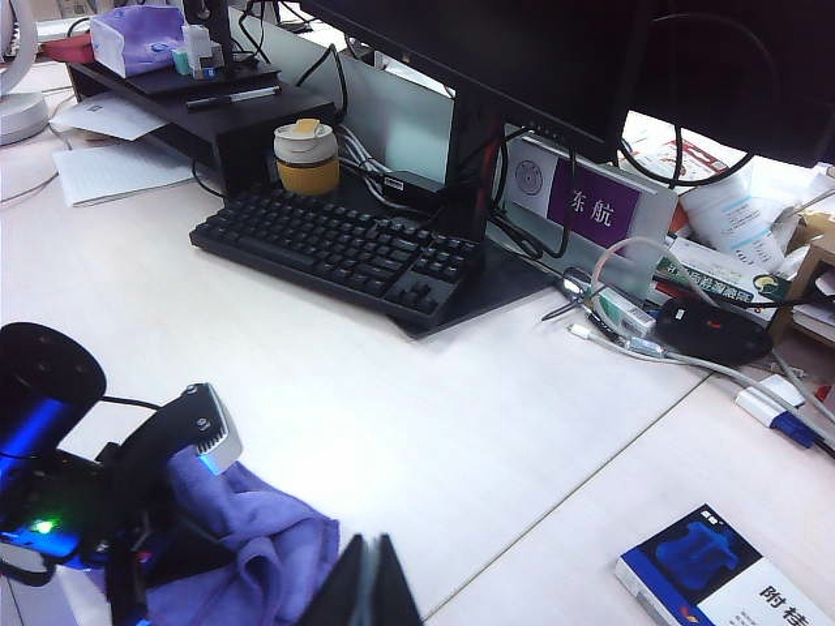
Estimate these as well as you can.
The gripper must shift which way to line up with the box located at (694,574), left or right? My answer: right.
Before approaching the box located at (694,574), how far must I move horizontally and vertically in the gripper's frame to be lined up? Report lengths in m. Move the gripper 0.199 m to the right and 0.305 m down.
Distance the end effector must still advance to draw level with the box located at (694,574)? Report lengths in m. About 0.209 m along the axis.
